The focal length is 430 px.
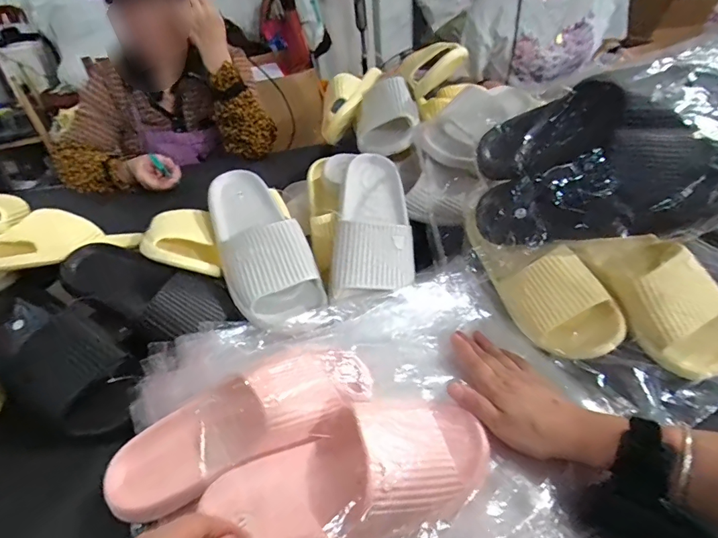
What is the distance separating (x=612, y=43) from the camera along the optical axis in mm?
1245

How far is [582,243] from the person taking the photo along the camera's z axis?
490 millimetres

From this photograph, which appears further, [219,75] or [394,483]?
[219,75]

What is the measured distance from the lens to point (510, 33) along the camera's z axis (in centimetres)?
113.2

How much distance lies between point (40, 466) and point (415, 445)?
0.449 m

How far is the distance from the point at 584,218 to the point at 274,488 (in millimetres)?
415

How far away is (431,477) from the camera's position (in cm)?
35.6

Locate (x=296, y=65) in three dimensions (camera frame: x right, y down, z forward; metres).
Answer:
(-0.375, -1.231, 2.610)

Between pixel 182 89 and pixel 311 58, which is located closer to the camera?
pixel 182 89

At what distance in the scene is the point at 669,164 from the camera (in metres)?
0.444

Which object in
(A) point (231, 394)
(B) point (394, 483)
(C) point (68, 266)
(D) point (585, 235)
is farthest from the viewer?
(C) point (68, 266)

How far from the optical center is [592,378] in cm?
46.4

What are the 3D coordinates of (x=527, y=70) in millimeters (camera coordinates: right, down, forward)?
(452, -533, 1157)

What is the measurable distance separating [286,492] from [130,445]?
15.2cm

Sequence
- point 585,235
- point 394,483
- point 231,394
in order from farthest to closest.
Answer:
point 585,235, point 231,394, point 394,483

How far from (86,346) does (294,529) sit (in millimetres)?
307

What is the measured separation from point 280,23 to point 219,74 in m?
1.977

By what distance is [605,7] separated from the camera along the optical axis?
109.1 centimetres

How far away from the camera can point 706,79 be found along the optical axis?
1.579 ft

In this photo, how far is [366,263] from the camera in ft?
1.760

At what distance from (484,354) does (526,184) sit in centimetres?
20.8

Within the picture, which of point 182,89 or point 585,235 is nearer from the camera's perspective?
point 585,235

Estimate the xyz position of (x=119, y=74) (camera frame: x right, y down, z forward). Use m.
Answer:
(-0.560, -0.453, 1.007)
